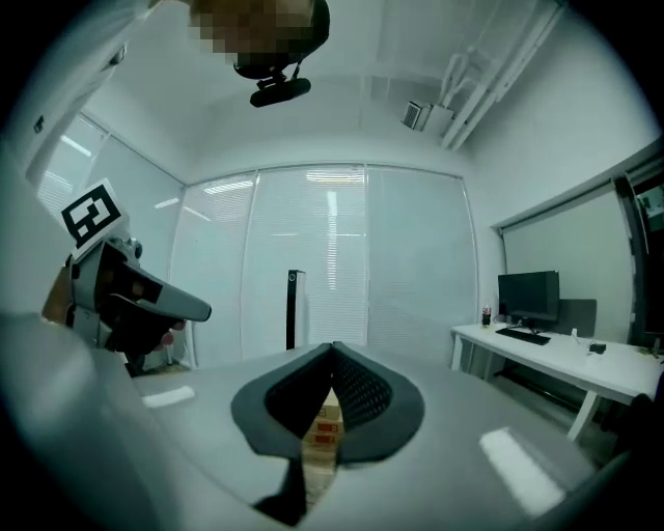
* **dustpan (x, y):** can't see any dustpan
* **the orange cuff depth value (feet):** no orange cuff in view
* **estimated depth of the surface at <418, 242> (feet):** 4.4
